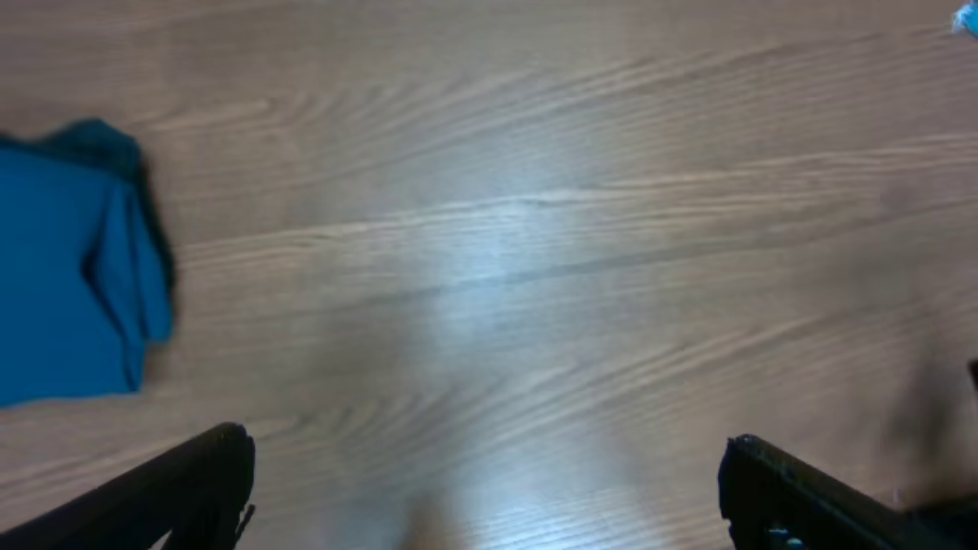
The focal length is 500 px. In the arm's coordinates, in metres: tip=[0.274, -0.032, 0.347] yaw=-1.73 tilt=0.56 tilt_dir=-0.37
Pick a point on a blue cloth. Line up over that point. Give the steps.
Blue cloth: pixel (83, 251)
Spot straight below the gripper: (438, 348)
Offset right in the image ≈ -0.239 m
Offset up in the image ≈ 0.068 m
Image right, in the arm's axes = (cos(yaw), sin(yaw)) = (cos(-1.73), sin(-1.73)) = (-0.159, -0.987)
Image up, in the arm's axes = (-sin(yaw), cos(yaw)) = (0.987, -0.159)
Move = offset right × image right + offset up × image up = -0.239 × (-0.159, -0.987) + 0.068 × (0.987, -0.159) = (0.105, 0.225) m
Target = tip + move = (0.274, -0.032) + (0.105, 0.225) = (0.379, 0.193) m
Distance to move = √(0.105² + 0.225²) = 0.248 m
Already lined up (within 0.02 m)? 0.248 ≥ 0.02, so no
